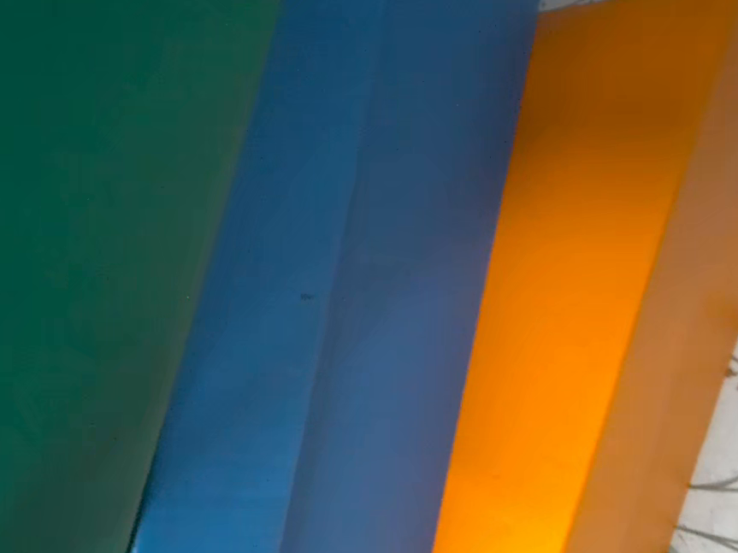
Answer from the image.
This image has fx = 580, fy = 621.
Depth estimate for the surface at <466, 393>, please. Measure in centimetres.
about 20.5 centimetres
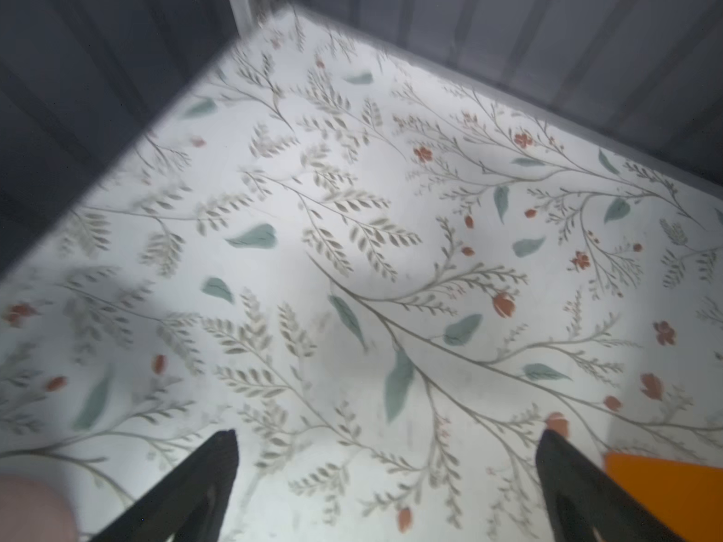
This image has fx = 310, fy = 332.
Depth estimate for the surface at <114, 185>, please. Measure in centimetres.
about 22.3 centimetres
